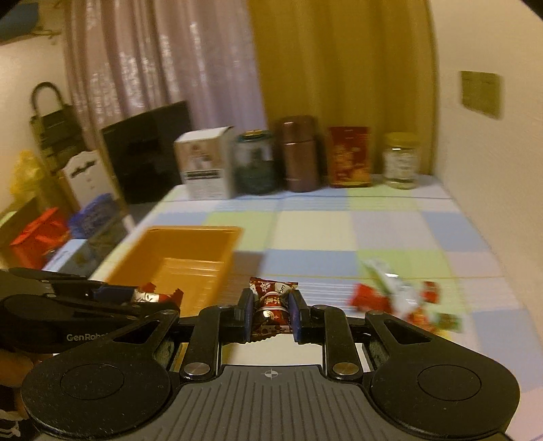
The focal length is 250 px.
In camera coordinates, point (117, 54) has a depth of 1.251 m.
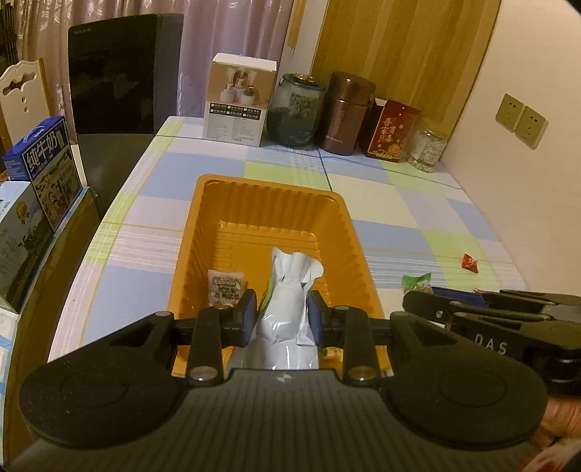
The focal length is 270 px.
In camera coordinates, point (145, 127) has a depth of 0.711 m.
